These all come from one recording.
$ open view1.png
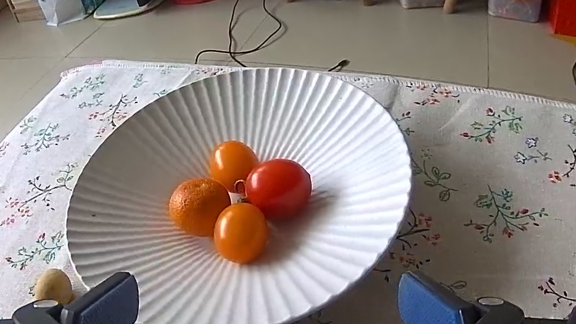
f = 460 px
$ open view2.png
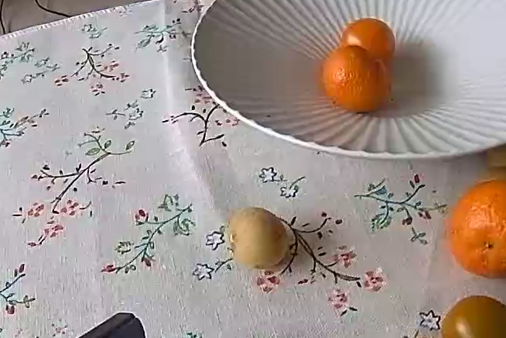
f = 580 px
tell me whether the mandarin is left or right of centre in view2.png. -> right
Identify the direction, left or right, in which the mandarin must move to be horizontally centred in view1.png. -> right
